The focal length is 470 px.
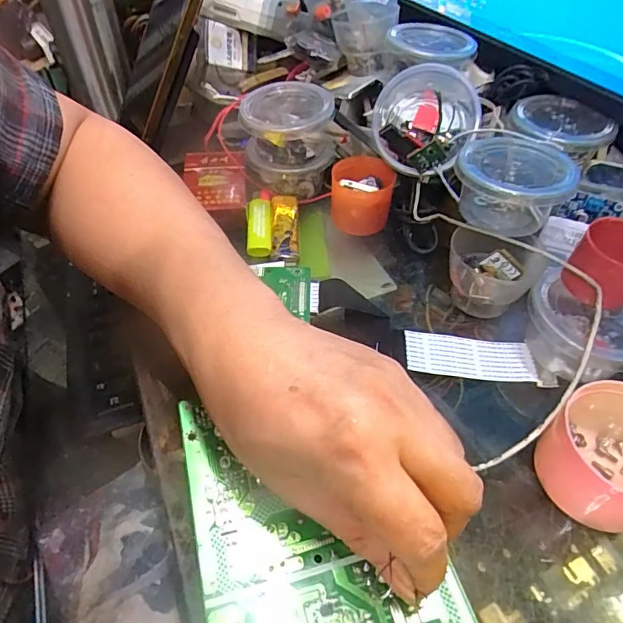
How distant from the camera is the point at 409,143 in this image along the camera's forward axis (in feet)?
1.197

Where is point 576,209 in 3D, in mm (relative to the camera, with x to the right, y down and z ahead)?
(193, -74, 342)

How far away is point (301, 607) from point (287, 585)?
1.1 cm

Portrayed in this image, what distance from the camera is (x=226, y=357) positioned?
215mm

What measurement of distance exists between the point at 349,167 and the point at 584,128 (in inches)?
7.43

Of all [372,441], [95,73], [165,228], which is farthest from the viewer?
[95,73]

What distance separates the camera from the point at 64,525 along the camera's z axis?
0.362 meters

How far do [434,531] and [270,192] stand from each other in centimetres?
32.6

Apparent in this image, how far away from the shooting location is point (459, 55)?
41.8 centimetres

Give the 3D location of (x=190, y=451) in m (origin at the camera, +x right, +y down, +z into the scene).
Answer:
(-0.063, 0.073, 0.245)

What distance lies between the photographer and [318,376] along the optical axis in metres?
0.197

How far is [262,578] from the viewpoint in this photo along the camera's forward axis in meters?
0.210

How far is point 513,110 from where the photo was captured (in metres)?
0.398

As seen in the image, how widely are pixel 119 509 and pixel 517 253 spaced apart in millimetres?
358

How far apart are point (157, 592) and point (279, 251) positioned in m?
0.264

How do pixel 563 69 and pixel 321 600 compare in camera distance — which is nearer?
pixel 321 600

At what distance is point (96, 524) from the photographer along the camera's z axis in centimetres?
36.2

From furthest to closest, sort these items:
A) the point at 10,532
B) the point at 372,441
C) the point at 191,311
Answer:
the point at 10,532
the point at 191,311
the point at 372,441

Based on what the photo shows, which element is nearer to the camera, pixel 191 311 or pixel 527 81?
pixel 191 311

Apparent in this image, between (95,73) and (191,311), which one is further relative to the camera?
(95,73)

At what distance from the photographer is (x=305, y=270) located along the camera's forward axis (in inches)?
13.69

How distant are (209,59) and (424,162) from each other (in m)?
0.246

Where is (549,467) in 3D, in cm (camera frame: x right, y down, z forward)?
(13.1, 8.6, 25.8)
